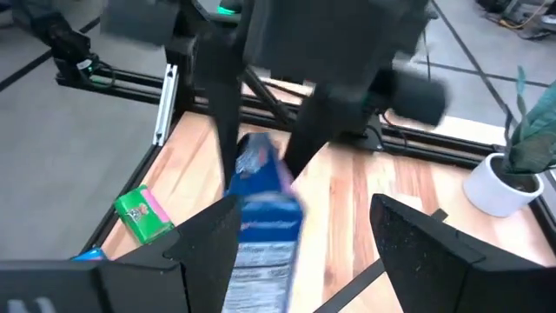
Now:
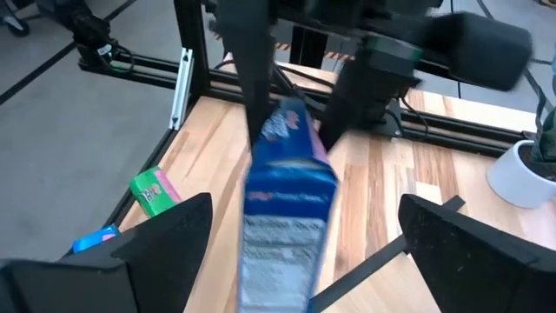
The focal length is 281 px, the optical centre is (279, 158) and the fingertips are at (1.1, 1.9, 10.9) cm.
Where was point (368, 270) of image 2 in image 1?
[361, 286]
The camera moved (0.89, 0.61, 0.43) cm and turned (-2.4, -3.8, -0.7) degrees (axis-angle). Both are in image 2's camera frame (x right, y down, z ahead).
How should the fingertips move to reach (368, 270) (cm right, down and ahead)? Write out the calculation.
Match in image 1: (361, 286)
Lens distortion: small
With the camera's turn undone = (361, 286) rotated by (2.4, 3.8, 0.7) degrees = (378, 276)
Disparity in x = 378 - 368 = 10 px
Pixels from centre = 378 - 279 = 99 px
Depth = (focal length * move right - pixels from centre * move ahead) / disparity = (281 * 0.89 - 99 * 0.43) / 10 = (250.09 - 42.57) / 10 = 207.52 / 10 = 20.8 cm
Right of the camera ≈ 6.6 cm
Down from the camera ≈ 8.4 cm
Offset = (right, down, depth) - fingertips = (6.6, 8.4, 20.8) - (1.1, 1.9, 10.9) = (5.5, 6.5, 9.9) cm
Between the fingers? no
